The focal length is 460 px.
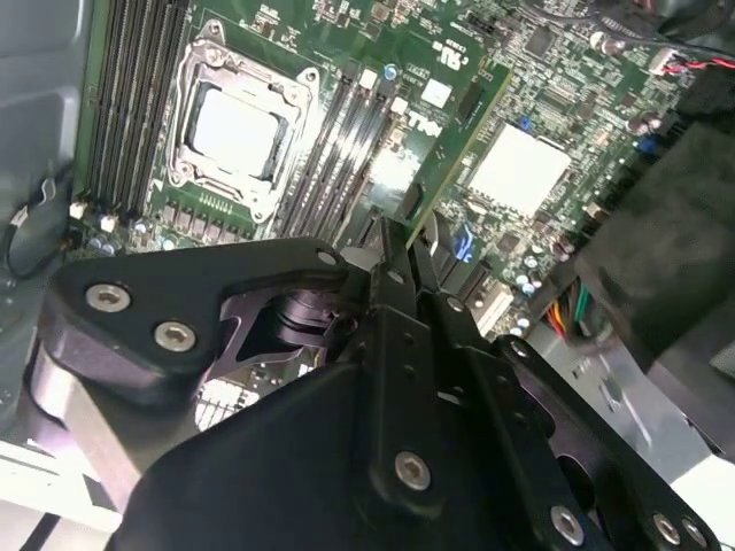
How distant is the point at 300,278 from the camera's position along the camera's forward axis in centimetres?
10.6

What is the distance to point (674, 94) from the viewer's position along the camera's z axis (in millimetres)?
245

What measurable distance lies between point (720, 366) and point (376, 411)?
0.174 metres

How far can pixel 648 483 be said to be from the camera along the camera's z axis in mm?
88

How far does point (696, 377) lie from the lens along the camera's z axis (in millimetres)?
181

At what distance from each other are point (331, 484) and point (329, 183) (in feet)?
0.774

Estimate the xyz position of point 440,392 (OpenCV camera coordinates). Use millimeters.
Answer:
(17, 27, 103)

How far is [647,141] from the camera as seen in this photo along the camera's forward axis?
25.5 cm

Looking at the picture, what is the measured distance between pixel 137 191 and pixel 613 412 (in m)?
0.308

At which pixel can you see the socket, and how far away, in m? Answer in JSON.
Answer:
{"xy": [236, 127], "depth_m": 0.261}

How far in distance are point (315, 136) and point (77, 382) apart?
0.222m

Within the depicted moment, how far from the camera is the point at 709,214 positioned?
0.196 metres

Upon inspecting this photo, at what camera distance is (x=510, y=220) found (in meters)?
0.289

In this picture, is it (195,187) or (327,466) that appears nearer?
(327,466)

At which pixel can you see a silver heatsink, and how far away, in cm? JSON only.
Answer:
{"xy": [519, 171], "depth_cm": 26.0}

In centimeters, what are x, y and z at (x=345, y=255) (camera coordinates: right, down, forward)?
(-0.6, -0.5, 13.3)

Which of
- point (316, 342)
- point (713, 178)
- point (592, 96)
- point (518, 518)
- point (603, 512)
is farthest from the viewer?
point (592, 96)

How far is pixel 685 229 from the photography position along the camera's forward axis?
204 millimetres

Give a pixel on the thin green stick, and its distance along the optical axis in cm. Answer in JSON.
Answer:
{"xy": [465, 137], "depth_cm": 15.5}

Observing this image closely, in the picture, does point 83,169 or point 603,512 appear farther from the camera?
point 83,169
